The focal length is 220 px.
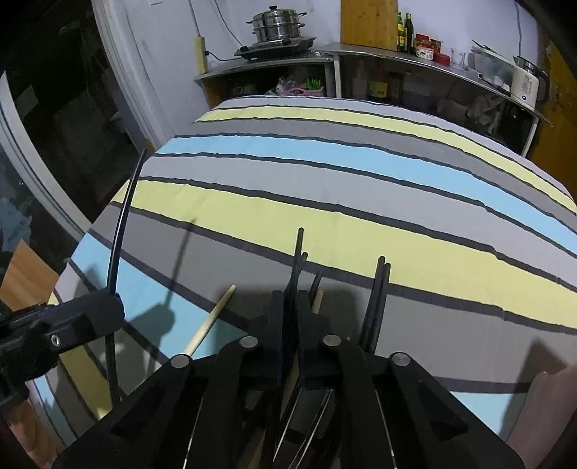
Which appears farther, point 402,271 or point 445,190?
point 445,190

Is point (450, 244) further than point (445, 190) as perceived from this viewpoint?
No

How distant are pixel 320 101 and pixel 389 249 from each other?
0.292 metres

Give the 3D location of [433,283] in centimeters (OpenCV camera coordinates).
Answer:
(9.5, 2.7, 11.9)

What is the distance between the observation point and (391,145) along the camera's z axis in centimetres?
20.8

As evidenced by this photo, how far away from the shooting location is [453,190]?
160mm

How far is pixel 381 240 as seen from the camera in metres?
0.144

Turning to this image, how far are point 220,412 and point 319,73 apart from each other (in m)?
1.098

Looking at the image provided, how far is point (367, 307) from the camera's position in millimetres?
121

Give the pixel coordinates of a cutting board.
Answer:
(367, 21)

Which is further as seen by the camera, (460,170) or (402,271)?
(460,170)

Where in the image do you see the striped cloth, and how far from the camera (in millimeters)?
(324, 173), 193 millimeters

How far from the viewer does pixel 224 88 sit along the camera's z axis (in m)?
1.052

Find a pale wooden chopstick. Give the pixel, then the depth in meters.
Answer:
(211, 320), 0.131 meters

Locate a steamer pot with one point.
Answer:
(277,25)

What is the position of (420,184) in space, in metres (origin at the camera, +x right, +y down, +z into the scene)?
(0.121, -0.052, 0.170)

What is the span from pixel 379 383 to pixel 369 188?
151 mm

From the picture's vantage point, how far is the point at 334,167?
0.196 m

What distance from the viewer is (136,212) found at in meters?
0.210

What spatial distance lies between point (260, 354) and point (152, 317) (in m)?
0.112

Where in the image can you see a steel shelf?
(414,54)

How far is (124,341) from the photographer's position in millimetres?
127
